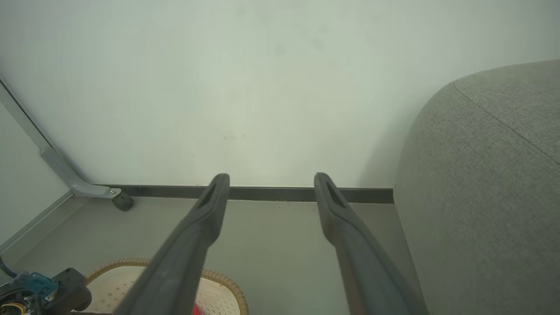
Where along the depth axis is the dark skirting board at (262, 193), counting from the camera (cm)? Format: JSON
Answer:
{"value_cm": 59.7}
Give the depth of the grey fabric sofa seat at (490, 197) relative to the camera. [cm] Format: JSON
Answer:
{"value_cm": 17.2}
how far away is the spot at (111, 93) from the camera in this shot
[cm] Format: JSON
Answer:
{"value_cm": 50.4}
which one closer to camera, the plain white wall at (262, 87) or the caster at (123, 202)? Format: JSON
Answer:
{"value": "plain white wall"}
